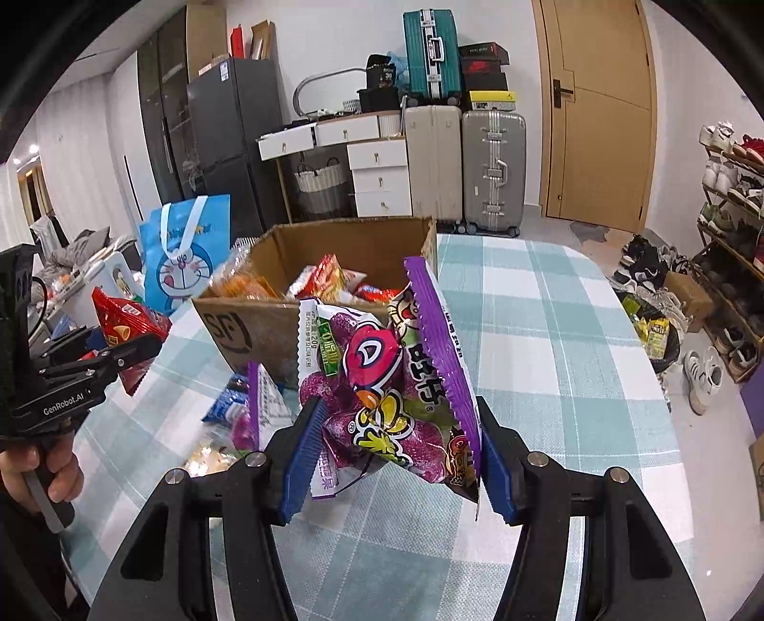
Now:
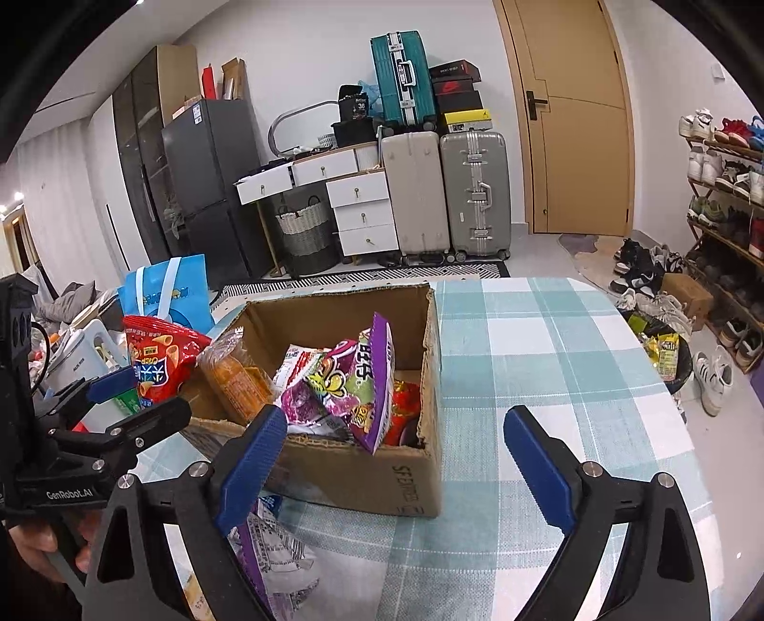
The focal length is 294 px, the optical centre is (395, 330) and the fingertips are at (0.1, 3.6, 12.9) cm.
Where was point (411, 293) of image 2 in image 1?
[417, 223]
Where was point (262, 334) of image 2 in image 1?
[283, 255]
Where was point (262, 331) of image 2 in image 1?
[283, 252]
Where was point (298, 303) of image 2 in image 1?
[318, 226]
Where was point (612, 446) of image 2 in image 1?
[584, 377]
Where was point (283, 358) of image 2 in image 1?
[298, 276]
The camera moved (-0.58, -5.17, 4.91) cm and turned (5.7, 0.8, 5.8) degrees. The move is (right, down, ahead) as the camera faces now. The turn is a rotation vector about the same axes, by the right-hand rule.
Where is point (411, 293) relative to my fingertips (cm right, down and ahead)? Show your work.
Match in image 1: (417, 223)
Lens distortion: too large to triangulate
Depth by eye: about 25.7 cm
Right of the camera = (x - centre x) * depth / focal length = (411 - 395) * 25.7 / 294 = 1.4 cm
Down from the camera = (y - centre y) * depth / focal length = (293 - 330) * 25.7 / 294 = -3.2 cm
From the fingertips = (right, down, depth) - fingertips = (1.4, -3.2, 25.7) - (0.1, 3.6, 12.9) = (1.3, -6.8, 12.8) cm
Is that point where the fingertips would close? no
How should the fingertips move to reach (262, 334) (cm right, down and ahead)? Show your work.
Match in image 1: (283, 255)
Lens distortion: too large to triangulate
Depth by eye: about 30.4 cm
Right of the camera: about -14.9 cm
Down from the camera: about 0.4 cm
From the fingertips = (right, down, depth) - fingertips = (-14.9, 0.4, 30.4) - (0.1, 3.6, 12.9) = (-15.0, -3.2, 17.5) cm
Is that point where the fingertips would close? no
